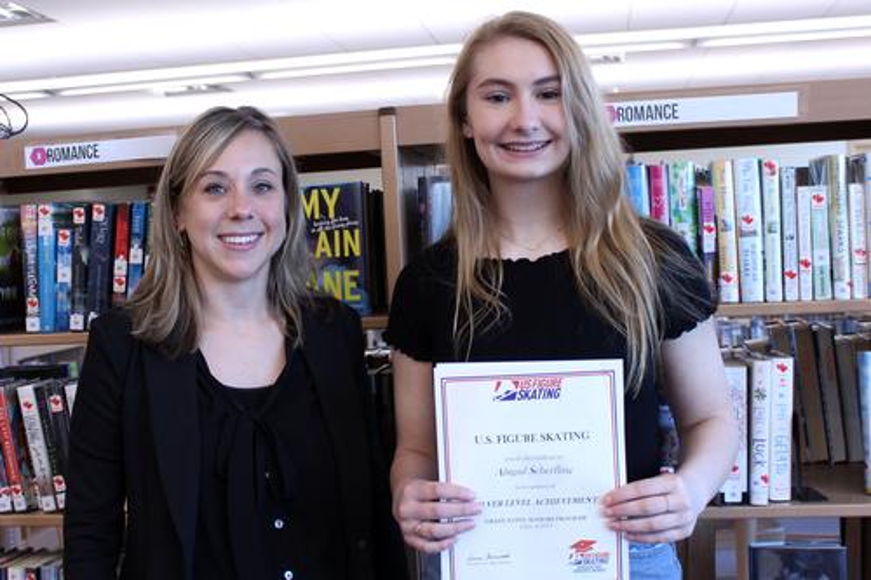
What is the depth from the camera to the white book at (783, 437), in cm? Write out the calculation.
Edges: (783, 356), (781, 502)
Physical size across the view ≈ 34.1 cm
Apparent size = √((783 - 781)² + (502 - 356)²) = 146 px
Focal length ≈ 820 px
Depth = focal length · physical size / apparent size = 820 · 34.1 / 146 = 191.5 cm
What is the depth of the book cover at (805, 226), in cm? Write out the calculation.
Edges: (803, 168), (805, 301)
Physical size across the view ≈ 30.4 cm
Apparent size = √((805 - 803)² + (301 - 168)²) = 133 px
Depth = focal length · physical size / apparent size = 820 · 30.4 / 133 = 187.4 cm
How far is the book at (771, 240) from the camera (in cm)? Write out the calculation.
Edges: (770, 159), (774, 302)
Physical size across the view ≈ 32.8 cm
Apparent size = √((774 - 770)² + (302 - 159)²) = 143 px
Depth = focal length · physical size / apparent size = 820 · 32.8 / 143 = 188.1 cm
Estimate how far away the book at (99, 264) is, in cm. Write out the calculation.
Edges: (102, 202), (97, 316)
Physical size across the view ≈ 28.4 cm
Apparent size = √((102 - 97)² + (316 - 202)²) = 114 px
Depth = focal length · physical size / apparent size = 820 · 28.4 / 114 = 204.3 cm
